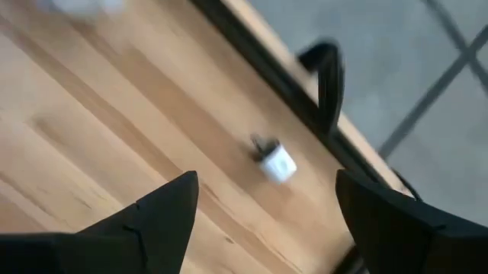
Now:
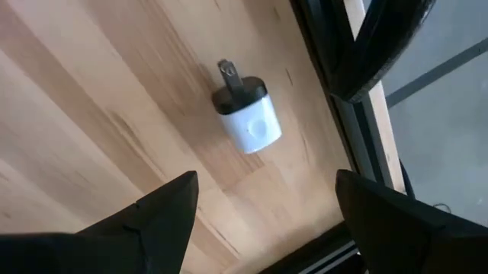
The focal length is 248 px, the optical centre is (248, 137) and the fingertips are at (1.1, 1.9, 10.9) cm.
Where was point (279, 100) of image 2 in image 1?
[289, 148]
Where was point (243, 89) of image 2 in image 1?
[267, 148]
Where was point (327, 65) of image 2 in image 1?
[309, 121]
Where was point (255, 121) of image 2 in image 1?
[279, 160]
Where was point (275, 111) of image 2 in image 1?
[289, 154]
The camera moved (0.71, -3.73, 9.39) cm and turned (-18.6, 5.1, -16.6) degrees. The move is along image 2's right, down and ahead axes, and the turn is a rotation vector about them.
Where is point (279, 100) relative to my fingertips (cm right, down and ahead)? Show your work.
Match in image 1: (289, 148)
Lens distortion: small
Without the rotation = (289, 148) rotated by (18.6, -5.1, 16.6) degrees = (275, 76)
Parallax in y = 76 - 100 = -24 px
Pixels from centre = 76 - 137 = -61 px
Depth = (focal length × move down - pixels from centre × move ahead) / parallax = (248 × (-3.73) - (-61) × 9.39) / (-24) = (-925.04 - (-572.79)) / (-24) = -352.25 / (-24) = 14.7 cm
Right of the camera = (x - centre x) × depth / focal length = (279 - 248) × 14.7 / 248 = 1.8 cm
Down from the camera = (y - centre y) × depth / focal length = (100 - 137) × 14.7 / 248 = -2.2 cm
Offset = (right, down, depth) - fingertips = (1.8, -2.2, 14.7) - (1.1, 1.9, 10.9) = (0.7, -4.1, 3.8) cm
Between the fingers? no
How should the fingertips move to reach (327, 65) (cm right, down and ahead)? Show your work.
Match in image 1: (309, 121)
Lens distortion: small
Without the rotation = (309, 121) rotated by (18.6, -5.1, 16.6) degrees = (303, 54)
Parallax in x = 303 - 327 = -24 px
Pixels from centre = 303 - 248 = 55 px
Depth = (focal length × move right - pixels from centre × move ahead) / parallax = (248 × 0.71 - 55 × 9.39) / (-24) = (176.08 - 516.45) / (-24) = -340.37 / (-24) = 14.2 cm
Right of the camera = (x - centre x) × depth / focal length = (327 - 248) × 14.2 / 248 = 4.5 cm
Down from the camera = (y - centre y) × depth / focal length = (65 - 137) × 14.2 / 248 = -4.1 cm
Offset = (right, down, depth) - fingertips = (4.5, -4.1, 14.2) - (1.1, 1.9, 10.9) = (3.4, -6.0, 3.3) cm
Between the fingers? no
